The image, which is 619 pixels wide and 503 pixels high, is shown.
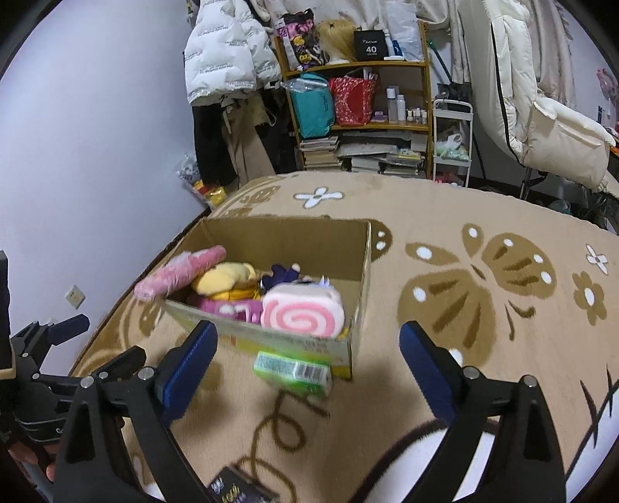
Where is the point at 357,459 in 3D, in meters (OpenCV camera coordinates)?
(0.049, 0.203, 0.171)

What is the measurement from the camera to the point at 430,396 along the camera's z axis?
0.234 feet

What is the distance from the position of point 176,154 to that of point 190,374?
1371 mm

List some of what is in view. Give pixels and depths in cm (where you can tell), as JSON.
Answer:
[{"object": "yellow plush", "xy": [224, 276], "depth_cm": 28.4}, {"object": "beige floral rug", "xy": [483, 309], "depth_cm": 25.7}, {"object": "purple doll", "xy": [284, 274], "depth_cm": 31.6}, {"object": "cluttered shelf", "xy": [359, 108], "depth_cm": 95.9}, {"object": "open cardboard box", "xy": [359, 271]}, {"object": "pink swirl-roll plush", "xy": [301, 313], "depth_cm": 20.9}]

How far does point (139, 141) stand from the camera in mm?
871

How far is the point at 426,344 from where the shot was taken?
0.085 metres

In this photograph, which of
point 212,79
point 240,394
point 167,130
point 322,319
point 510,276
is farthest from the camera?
point 167,130

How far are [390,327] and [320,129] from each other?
106.0 centimetres

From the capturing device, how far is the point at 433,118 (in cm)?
83.5

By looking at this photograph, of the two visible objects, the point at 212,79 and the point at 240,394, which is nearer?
the point at 240,394

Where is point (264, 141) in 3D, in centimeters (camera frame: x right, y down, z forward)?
(-23.6, -61.2, 115.1)

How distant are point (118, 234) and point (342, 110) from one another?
4.115 ft

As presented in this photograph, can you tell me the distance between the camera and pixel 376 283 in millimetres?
329

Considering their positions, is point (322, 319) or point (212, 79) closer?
point (322, 319)

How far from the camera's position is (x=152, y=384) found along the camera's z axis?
0.062 m

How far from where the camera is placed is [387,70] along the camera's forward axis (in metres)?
0.916

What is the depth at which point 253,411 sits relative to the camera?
0.227m

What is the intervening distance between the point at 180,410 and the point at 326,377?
0.161 metres
